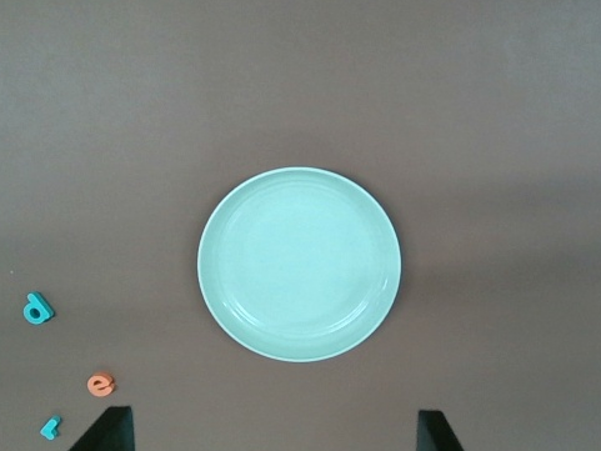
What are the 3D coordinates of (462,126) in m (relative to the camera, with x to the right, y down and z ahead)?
(0.156, -0.094, 0.463)

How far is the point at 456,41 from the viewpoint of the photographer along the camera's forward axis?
0.447 m

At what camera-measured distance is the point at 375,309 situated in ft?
1.600

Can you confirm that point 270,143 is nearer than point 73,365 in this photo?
Yes

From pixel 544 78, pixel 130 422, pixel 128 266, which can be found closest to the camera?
pixel 130 422

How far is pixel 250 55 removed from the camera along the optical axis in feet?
1.492

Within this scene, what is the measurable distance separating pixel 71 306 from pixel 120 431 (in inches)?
16.53

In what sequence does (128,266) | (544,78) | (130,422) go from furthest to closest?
(128,266), (544,78), (130,422)

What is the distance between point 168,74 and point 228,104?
0.202 ft

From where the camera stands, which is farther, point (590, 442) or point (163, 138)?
point (590, 442)

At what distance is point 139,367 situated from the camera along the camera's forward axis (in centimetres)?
52.5

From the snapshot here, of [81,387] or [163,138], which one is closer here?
[163,138]

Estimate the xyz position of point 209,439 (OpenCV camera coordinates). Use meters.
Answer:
(-0.104, 0.243, 0.542)

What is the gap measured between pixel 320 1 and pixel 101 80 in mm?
216

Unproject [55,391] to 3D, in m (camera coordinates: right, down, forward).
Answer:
(-0.273, 0.185, 0.534)

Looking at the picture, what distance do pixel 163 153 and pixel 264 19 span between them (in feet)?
0.516

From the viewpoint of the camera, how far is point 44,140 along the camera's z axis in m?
0.476

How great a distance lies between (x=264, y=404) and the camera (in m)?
0.530

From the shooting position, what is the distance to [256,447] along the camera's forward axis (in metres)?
0.543

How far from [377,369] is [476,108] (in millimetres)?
286

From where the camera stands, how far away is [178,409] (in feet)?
1.754

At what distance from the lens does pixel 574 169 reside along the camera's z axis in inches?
18.42

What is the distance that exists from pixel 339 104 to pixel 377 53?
0.190 ft
